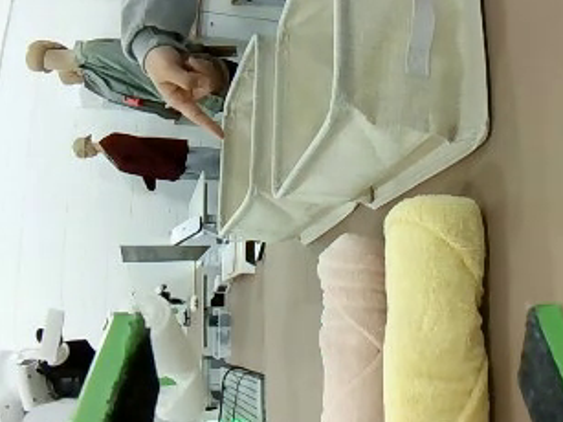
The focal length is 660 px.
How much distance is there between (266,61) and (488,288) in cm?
42.2

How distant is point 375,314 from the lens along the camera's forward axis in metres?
0.647

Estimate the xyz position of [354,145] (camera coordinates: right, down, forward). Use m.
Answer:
(0.059, -0.052, 0.533)

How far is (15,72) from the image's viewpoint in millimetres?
5532

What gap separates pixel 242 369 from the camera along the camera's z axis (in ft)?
8.475

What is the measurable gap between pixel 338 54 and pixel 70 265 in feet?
17.288

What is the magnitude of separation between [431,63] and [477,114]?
0.054 meters

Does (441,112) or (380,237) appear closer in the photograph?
(441,112)

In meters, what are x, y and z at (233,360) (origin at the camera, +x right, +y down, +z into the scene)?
(-0.216, 0.659, 2.890)

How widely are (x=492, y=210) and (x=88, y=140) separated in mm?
4908

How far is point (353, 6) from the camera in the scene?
486 mm

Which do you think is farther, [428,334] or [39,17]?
[39,17]

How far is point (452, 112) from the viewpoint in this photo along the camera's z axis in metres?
0.506

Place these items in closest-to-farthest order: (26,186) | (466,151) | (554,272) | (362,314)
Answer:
(554,272), (466,151), (362,314), (26,186)

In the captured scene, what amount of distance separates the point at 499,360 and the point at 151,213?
534.8cm

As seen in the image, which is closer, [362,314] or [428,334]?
[428,334]

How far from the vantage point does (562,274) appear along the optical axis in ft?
1.342

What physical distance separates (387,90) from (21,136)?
5537mm

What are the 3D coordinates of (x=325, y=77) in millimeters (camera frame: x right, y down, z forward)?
(48, -149, 736)

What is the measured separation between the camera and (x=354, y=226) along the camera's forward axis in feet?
2.701

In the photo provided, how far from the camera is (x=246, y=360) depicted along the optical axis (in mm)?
2552

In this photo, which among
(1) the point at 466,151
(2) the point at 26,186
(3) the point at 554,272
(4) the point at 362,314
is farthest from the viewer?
(2) the point at 26,186

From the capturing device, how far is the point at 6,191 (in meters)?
5.353
